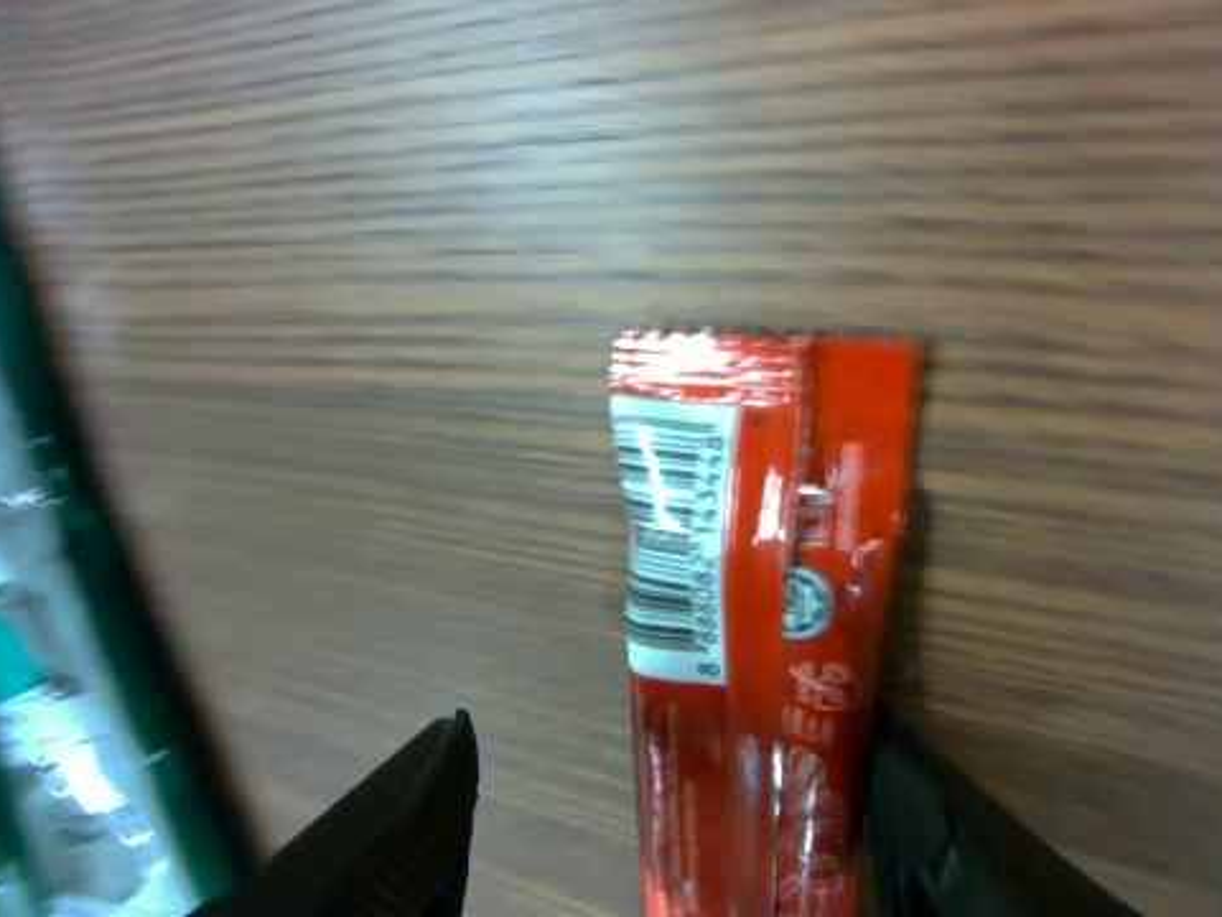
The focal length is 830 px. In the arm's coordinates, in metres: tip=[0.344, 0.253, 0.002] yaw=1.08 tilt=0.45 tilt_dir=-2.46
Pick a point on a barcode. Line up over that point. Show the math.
Barcode: at (675, 436)
Going straight down, the gripper lands at: (670, 758)
Gap right in the image ~ -0.001 m
Gap up in the image ~ 0.037 m
Image right, in the arm's axes = (cos(yaw), sin(yaw)) = (cos(1.08), sin(1.08)) = (0.471, 0.882)
Image up, in the arm's axes = (-sin(yaw), cos(yaw)) = (-0.882, 0.471)
Move = gap right * image right + gap up * image up = -0.001 * (0.471, 0.882) + 0.037 * (-0.882, 0.471) = (-0.033, 0.017) m
Target = tip + move = (0.344, 0.253) + (-0.033, 0.017) = (0.311, 0.270) m
Length of the move = sqrt((-0.033)**2 + 0.017**2) = 0.037 m
Lined up already (within 0.02 m)? 0.037 >= 0.02, so no
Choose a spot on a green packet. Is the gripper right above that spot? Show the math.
Green packet: at (128, 824)
Going straight down, the gripper lands at: (670, 758)
Gap right in the image ~ -0.120 m
Gap up in the image ~ -0.054 m
Image right, in the arm's axes = (cos(yaw), sin(yaw)) = (cos(1.08), sin(1.08)) = (0.471, 0.882)
Image up, in the arm's axes = (-sin(yaw), cos(yaw)) = (-0.882, 0.471)
Move = gap right * image right + gap up * image up = -0.120 * (0.471, 0.882) + (-0.054) * (-0.882, 0.471) = (-0.009, -0.131) m
Target = tip + move = (0.344, 0.253) + (-0.009, -0.131) = (0.335, 0.122) m
Length of the move = sqrt((-0.009)**2 + (-0.131)**2) = 0.131 m
Lined up (within 0.02 m)? 0.131 >= 0.02, so no
